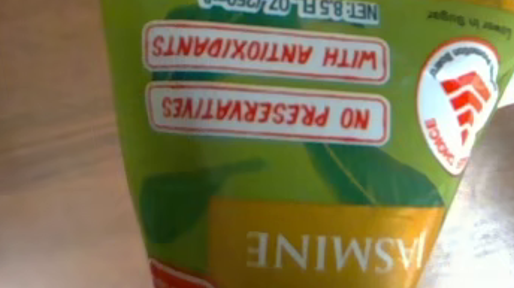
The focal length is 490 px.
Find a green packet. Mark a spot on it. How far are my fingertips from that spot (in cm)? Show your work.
Where the fingertips would meet: pixel (279, 254), depth ≈ 9.5 cm
Green packet: pixel (320, 30), depth ≈ 6.3 cm
Forward = object depth - fingertip depth = 6.3 - 9.5 = -3.2 cm
Right of the fingertips ≈ 0.6 cm
Down from the fingertips ≈ -4.0 cm
Total distance = sqrt(forward^2 + right^2 + down^2) = sqrt((-3.2)^2 + 0.6^2 + (-4.0)^2) = 5.2 cm
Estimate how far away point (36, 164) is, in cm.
30.3
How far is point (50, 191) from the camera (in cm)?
30.8
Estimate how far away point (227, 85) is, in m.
0.06
